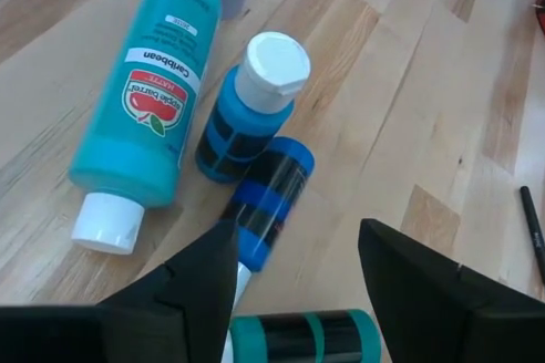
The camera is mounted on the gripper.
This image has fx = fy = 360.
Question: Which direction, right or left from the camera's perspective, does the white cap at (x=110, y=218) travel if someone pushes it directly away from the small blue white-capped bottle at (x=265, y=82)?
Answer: left

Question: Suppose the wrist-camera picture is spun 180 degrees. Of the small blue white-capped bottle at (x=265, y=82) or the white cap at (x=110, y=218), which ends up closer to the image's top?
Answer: the white cap

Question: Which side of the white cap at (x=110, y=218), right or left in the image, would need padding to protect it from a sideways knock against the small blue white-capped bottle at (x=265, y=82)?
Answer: right

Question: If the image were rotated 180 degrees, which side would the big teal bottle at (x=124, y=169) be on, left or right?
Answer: right

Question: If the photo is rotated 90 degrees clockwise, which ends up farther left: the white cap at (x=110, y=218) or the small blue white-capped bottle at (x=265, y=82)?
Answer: the white cap

